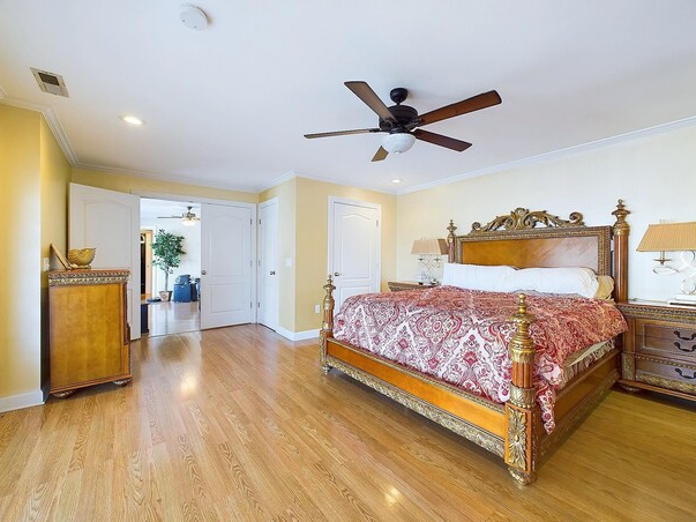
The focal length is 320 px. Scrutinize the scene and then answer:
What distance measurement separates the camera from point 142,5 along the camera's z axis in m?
1.53

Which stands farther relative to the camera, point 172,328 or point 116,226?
point 172,328

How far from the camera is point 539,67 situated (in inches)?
77.2

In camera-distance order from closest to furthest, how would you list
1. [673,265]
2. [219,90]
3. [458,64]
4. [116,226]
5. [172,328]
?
[458,64]
[219,90]
[673,265]
[116,226]
[172,328]

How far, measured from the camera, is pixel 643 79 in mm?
2073

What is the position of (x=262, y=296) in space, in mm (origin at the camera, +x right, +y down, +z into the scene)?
(-1455, 603, 5465)

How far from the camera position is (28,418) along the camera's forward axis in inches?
93.6

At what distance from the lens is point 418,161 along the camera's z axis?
152 inches

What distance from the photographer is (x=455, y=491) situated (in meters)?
1.64

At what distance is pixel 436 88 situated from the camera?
87.3 inches

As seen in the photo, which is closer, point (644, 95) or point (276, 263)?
point (644, 95)

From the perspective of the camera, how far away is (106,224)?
4073mm

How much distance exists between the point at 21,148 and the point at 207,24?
2052mm

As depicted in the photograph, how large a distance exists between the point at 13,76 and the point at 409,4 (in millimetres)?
2625

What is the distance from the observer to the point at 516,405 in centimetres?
167

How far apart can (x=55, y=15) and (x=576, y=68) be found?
2.94 m

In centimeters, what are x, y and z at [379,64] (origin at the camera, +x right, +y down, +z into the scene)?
(20, -123, 196)

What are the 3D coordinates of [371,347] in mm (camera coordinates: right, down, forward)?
(204, 745, 2743)

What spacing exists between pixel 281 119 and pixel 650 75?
8.79 feet

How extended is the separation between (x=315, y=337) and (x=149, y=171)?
3280mm

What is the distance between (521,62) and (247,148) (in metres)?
2.67

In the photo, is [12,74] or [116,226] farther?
[116,226]

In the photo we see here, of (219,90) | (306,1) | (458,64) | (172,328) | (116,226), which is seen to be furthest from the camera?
(172,328)
